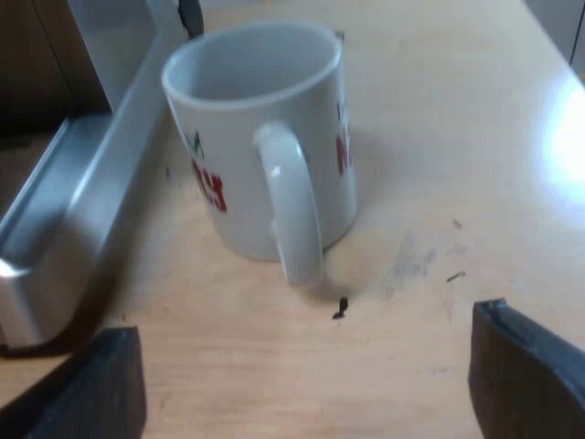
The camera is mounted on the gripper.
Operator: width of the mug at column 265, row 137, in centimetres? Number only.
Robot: 7.5
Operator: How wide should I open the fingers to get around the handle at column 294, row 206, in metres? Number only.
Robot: 0.017
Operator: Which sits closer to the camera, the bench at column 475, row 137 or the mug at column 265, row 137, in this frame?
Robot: mug
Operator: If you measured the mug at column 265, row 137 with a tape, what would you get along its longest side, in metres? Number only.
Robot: 0.118
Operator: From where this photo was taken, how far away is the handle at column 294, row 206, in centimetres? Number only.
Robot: 21.3
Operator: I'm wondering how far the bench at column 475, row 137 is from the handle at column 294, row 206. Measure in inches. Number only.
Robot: 6.8
